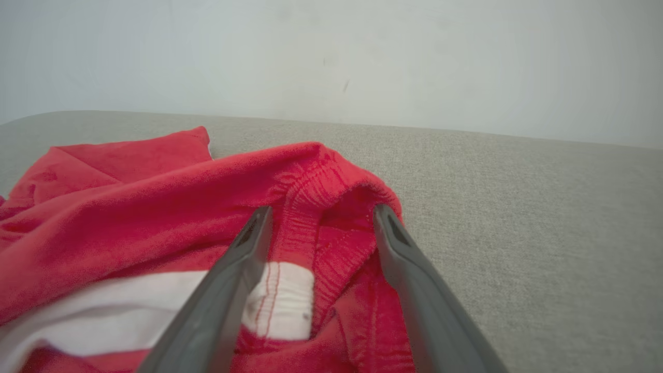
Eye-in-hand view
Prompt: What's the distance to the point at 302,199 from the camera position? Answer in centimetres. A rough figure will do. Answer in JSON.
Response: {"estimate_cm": 11}

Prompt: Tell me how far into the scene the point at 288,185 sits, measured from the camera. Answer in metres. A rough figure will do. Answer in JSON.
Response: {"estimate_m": 0.11}

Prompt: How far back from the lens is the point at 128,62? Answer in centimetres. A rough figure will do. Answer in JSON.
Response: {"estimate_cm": 44}

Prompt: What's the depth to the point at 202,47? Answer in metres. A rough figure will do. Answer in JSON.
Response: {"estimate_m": 0.40}

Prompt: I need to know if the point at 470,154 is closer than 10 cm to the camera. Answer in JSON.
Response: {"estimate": false}

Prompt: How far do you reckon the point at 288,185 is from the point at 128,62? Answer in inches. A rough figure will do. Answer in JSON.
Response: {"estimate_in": 21}

